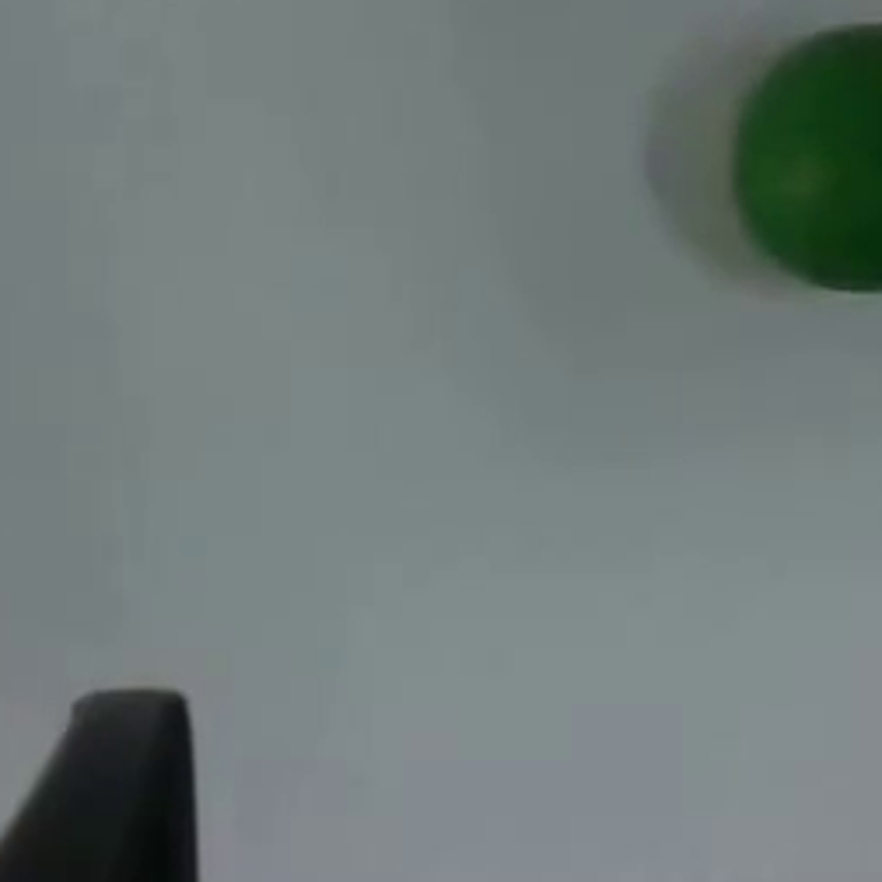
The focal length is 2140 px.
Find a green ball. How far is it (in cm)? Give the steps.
Position in the image: (869, 155)
Opposite edges: (869, 26), (869, 292)
Size in the image = 292 - 26 = 266 px
True size ~ 4.4 cm
Distance from the camera = focal length * true size / size in the image = 2140 * 4.4 / 266 = 35.4 cm
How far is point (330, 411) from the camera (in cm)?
36.2
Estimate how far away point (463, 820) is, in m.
0.350
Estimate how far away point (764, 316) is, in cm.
37.2
